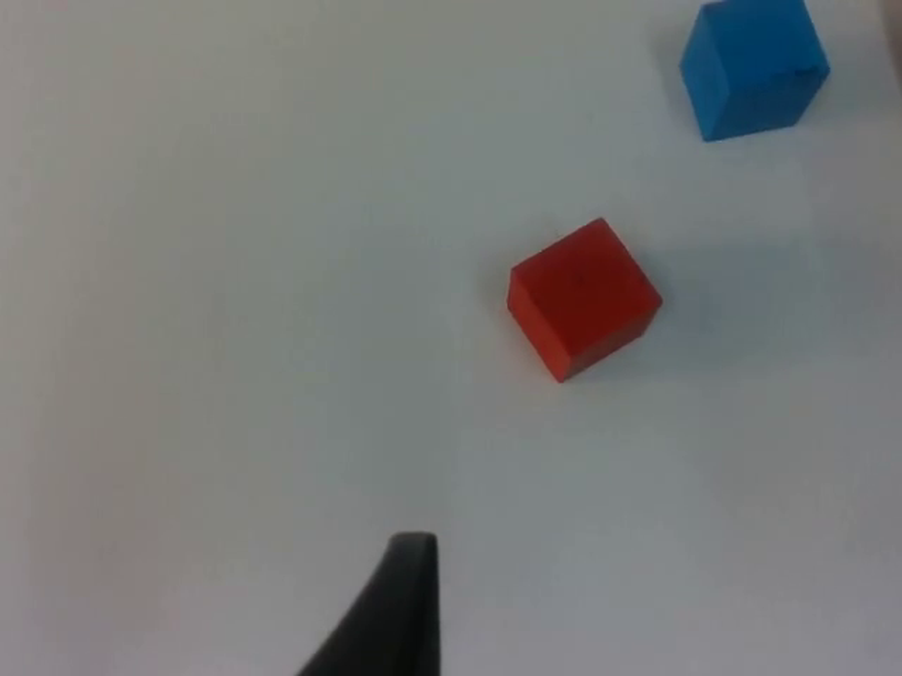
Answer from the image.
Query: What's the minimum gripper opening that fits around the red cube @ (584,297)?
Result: approx. 64 mm
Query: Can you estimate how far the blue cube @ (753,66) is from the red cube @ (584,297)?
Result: approx. 145 mm
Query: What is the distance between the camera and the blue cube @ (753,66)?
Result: approx. 416 mm
